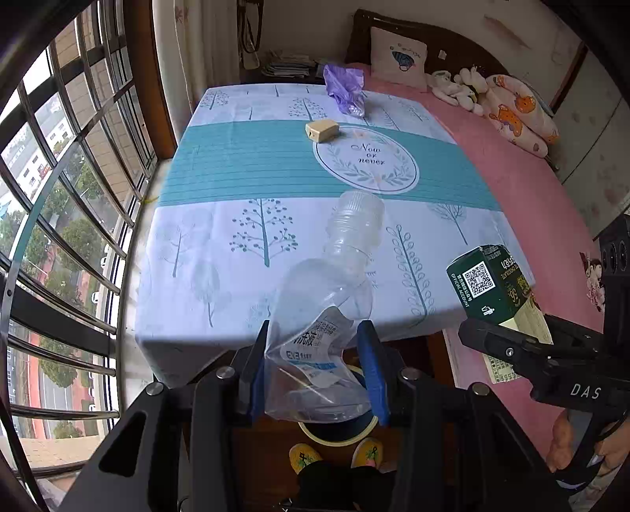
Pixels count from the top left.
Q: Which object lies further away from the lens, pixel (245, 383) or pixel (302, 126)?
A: Pixel (302, 126).
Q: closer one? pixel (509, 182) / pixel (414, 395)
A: Pixel (414, 395).
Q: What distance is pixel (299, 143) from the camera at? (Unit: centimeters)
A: Approximately 39.5cm.
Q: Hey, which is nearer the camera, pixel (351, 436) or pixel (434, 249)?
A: Pixel (434, 249).
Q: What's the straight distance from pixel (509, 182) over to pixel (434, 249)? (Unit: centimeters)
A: Approximately 87.2cm.
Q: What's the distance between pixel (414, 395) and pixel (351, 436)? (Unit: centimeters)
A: Approximately 65.6cm.
